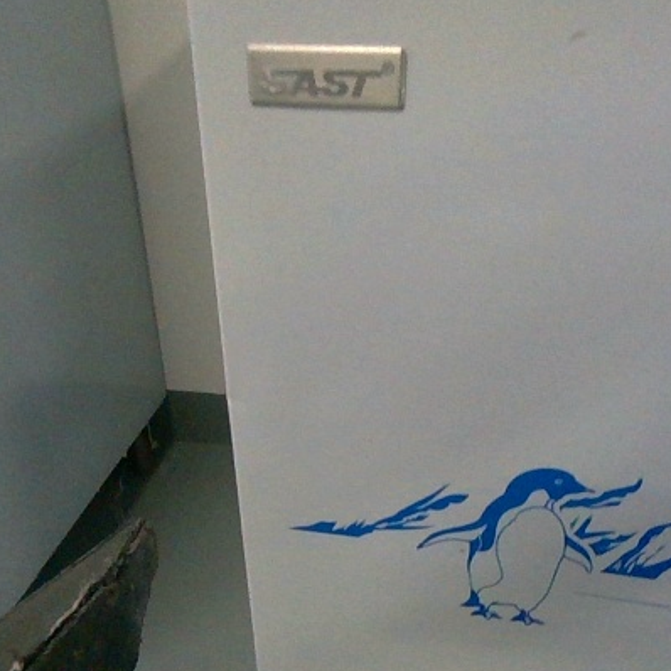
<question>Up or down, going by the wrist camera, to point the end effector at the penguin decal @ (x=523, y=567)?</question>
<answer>Down.</answer>
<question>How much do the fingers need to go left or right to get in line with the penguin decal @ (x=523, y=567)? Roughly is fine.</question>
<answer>Right by 9cm.</answer>
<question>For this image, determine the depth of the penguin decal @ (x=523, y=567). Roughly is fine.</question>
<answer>About 42cm.</answer>
